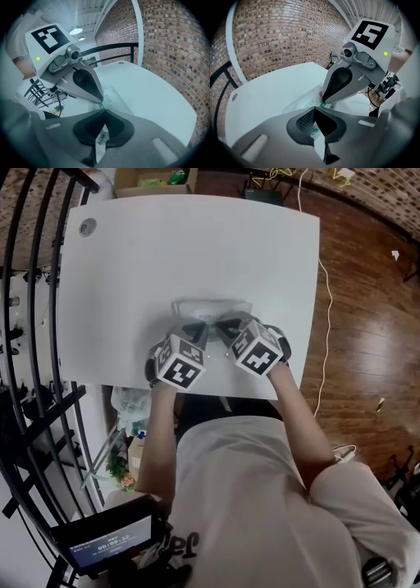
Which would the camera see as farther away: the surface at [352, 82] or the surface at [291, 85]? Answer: the surface at [291, 85]
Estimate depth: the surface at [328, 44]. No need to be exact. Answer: 1360 millimeters
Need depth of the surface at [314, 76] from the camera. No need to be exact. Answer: 311 millimeters
